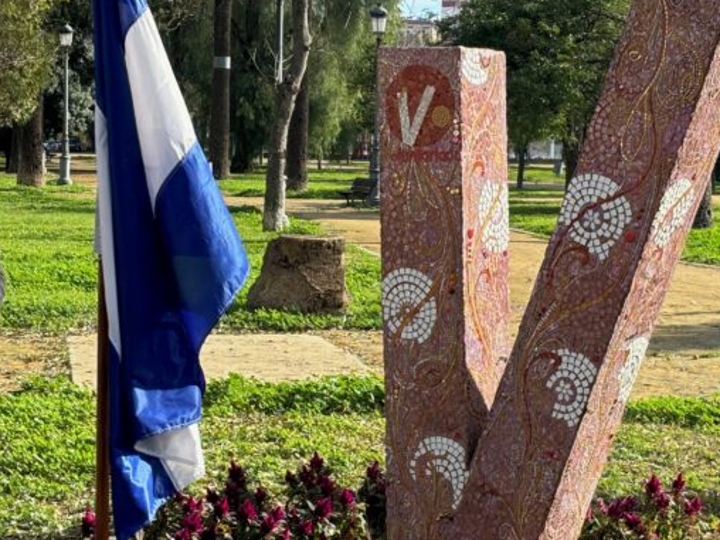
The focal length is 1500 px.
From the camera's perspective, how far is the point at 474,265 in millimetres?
5233

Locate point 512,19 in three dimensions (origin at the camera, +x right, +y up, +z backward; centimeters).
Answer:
(318, 524, -3123)

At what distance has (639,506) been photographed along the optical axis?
20.9ft

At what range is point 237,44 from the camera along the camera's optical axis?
45779 mm

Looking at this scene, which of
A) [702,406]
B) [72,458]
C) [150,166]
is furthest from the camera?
[702,406]

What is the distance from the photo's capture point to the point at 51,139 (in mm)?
64275

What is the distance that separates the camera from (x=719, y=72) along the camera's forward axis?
4761 mm

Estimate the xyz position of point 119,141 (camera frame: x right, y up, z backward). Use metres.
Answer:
(-0.72, 0.39, -4.60)

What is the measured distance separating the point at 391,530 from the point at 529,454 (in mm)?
679

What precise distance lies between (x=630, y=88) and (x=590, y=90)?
26288mm

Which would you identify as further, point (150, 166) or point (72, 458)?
point (72, 458)

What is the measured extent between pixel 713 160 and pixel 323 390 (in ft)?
16.5

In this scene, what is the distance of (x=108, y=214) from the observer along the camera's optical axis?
4549mm

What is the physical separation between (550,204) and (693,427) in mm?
28424

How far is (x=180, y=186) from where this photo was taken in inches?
181

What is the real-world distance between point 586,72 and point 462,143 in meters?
25.9

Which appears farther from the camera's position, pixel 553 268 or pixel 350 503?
pixel 350 503

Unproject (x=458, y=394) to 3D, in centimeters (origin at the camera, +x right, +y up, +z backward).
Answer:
(34, -44, -520)

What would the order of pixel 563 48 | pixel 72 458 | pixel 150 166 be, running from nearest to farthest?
pixel 150 166, pixel 72 458, pixel 563 48

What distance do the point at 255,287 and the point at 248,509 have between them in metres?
8.82

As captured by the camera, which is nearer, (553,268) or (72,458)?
(553,268)

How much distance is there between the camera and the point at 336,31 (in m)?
46.5

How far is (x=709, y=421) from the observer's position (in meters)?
9.32
